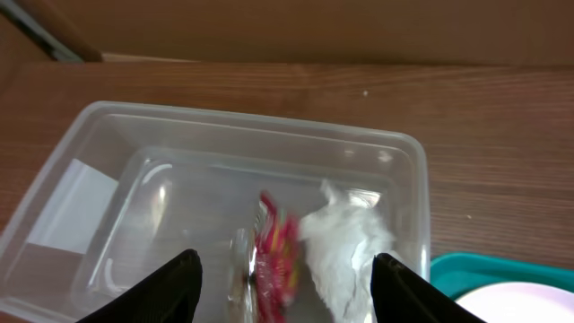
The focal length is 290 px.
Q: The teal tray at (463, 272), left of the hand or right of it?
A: right
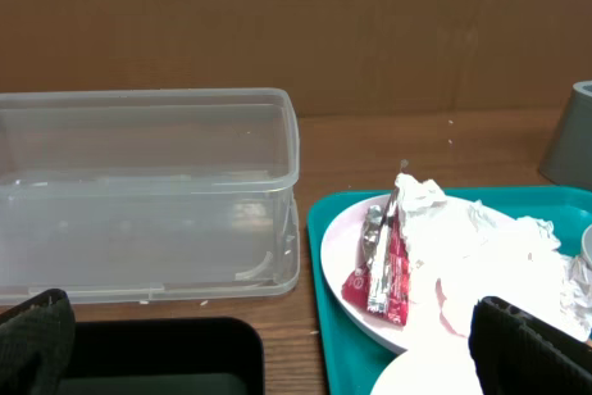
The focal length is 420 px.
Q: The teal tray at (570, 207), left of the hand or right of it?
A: right
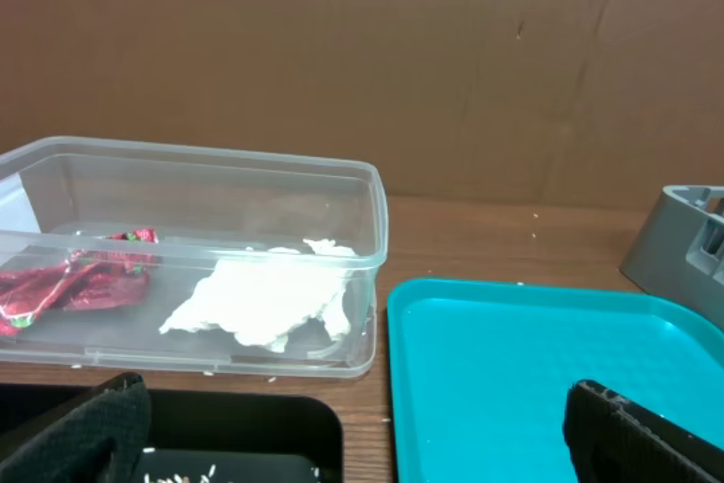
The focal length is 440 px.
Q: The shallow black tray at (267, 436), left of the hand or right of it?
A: left
